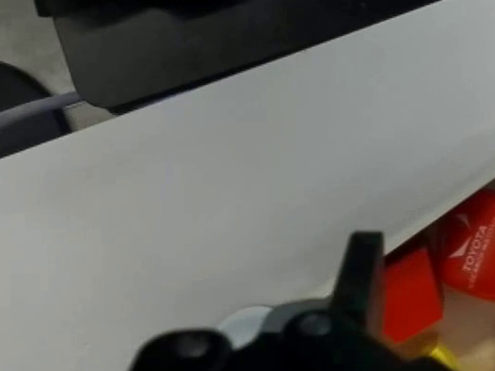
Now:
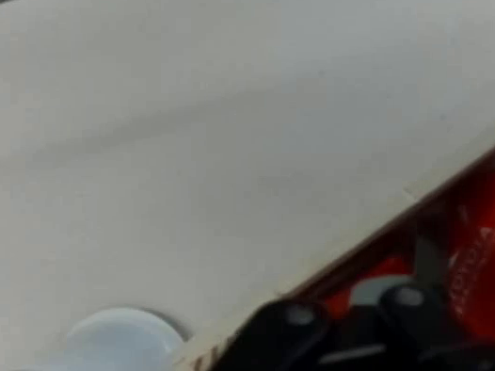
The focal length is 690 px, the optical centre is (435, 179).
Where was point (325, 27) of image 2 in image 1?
[370, 112]
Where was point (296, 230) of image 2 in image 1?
hidden
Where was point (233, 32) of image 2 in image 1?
[309, 119]
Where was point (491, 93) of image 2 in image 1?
[481, 149]
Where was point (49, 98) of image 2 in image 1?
[187, 170]
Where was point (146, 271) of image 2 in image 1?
[265, 279]
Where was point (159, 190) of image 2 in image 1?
[269, 226]
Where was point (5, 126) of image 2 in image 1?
[158, 190]
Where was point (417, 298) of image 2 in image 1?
on the gripper
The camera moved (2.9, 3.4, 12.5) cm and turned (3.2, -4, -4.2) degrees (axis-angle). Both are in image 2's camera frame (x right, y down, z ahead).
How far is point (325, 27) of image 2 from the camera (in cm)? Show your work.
Same point in image 1: (370, 112)
Lens distortion: small
Corrected for the turn = (370, 112) rotated by (-3.2, 4, 4.2) degrees = (422, 148)
Disparity in y = 148 − 27 = 121 px
Pixels from centre = 148 − 179 = -31 px
Depth = (focal length × move down − pixels from centre × move ahead) ÷ disparity = (690 × 3.4 − (-31) × 12.5) ÷ 121 = (2346 − (-387.5)) ÷ 121 = 2733.5 ÷ 121 = 22.6 cm
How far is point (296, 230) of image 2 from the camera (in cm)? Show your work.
Same point in image 1: hidden, so can't triangulate
Estimated depth ≈ 22.3 cm
